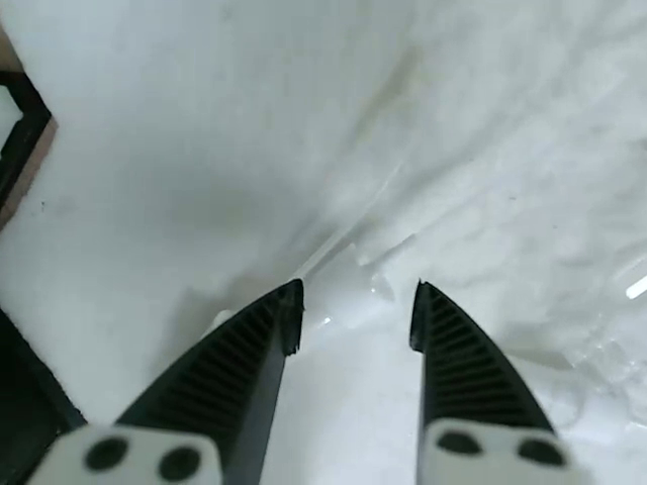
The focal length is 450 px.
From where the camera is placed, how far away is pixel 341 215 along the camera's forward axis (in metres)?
0.152

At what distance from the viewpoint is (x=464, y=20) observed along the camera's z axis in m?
0.138

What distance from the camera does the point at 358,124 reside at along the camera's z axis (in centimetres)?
14.5

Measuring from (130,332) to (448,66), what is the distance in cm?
13.9

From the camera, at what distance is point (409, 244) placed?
0.511 ft

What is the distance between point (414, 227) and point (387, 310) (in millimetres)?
32

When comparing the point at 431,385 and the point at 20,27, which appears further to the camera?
the point at 20,27

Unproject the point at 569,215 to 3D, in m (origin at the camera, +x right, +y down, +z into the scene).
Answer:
(0.080, -0.009, 0.155)

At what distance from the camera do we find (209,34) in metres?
0.136

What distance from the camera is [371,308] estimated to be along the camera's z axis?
0.162 metres

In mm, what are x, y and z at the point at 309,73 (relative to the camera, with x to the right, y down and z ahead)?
(-7, -52, 140)

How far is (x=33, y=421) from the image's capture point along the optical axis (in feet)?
0.538

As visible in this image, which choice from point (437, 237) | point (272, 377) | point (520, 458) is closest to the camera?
point (520, 458)

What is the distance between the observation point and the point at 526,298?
0.163m

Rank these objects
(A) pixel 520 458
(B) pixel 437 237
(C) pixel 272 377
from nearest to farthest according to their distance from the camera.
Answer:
(A) pixel 520 458 → (C) pixel 272 377 → (B) pixel 437 237

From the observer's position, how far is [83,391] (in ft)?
0.547

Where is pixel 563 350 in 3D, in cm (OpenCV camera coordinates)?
(8.5, 4.0, 16.9)

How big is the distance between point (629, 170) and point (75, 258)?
0.613ft

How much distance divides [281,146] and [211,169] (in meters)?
0.024

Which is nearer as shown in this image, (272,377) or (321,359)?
(272,377)

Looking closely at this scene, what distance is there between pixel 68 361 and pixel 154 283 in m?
0.044

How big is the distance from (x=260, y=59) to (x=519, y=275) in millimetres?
112

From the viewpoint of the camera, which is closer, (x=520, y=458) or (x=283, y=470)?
(x=520, y=458)
